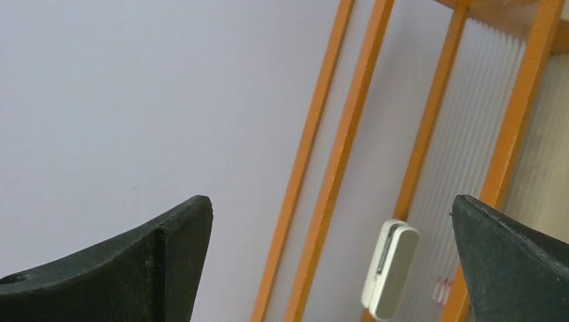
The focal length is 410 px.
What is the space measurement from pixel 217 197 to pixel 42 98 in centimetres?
18.8

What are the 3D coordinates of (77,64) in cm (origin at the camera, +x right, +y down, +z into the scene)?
(-19.8, -9.3, 42.2)

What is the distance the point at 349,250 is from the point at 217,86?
239 millimetres

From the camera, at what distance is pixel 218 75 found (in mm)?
444

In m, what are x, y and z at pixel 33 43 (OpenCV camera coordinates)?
(-0.234, -0.110, 0.414)

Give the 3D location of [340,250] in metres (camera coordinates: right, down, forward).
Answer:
(0.067, 0.106, 0.476)

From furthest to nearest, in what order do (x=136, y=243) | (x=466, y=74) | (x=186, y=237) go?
(x=466, y=74) → (x=186, y=237) → (x=136, y=243)

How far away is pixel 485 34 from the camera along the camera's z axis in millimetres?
460

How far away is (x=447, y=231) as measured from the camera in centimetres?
42.9

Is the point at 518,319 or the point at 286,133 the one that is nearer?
the point at 518,319

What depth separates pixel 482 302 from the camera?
114 mm

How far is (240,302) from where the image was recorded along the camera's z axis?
18.00 inches

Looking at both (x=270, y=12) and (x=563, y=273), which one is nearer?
(x=563, y=273)

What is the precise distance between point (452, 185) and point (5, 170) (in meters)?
0.458

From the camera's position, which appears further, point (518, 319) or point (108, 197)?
point (108, 197)

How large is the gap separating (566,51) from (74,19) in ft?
1.789

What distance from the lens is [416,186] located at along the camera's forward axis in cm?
45.4

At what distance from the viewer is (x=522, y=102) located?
0.328m

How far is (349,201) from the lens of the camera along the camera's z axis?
475 millimetres

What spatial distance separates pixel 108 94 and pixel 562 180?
50.1 cm

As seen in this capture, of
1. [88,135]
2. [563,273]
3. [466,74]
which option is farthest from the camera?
[466,74]

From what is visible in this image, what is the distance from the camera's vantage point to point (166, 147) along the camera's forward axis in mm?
441

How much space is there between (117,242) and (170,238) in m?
0.015
